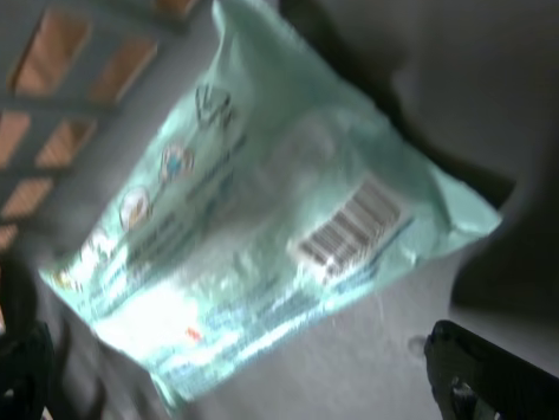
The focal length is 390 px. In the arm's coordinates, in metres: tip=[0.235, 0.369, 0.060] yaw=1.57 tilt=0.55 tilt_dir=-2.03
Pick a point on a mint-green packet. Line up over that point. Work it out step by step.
Mint-green packet: pixel (281, 207)
Where the gripper would land: (259, 316)
Error right in the image ≈ 0.007 m
Error up in the image ≈ 0.033 m
Image right, in the arm's axes = (cos(yaw), sin(yaw)) = (cos(1.57), sin(1.57)) = (0.001, 1.000)
Image up, in the arm's axes = (-sin(yaw), cos(yaw)) = (-1.000, 0.001)
Move = error right × image right + error up × image up = 0.007 × (0.001, 1.000) + 0.033 × (-1.000, 0.001) = (-0.033, 0.007) m
Goal = tip + move = (0.235, 0.369) + (-0.033, 0.007) = (0.202, 0.376) m
Length of the move = √((-0.033)² + 0.007²) = 0.034 m
Lined up to begin with (within 0.02 m)? 0.034 ≥ 0.02, so no
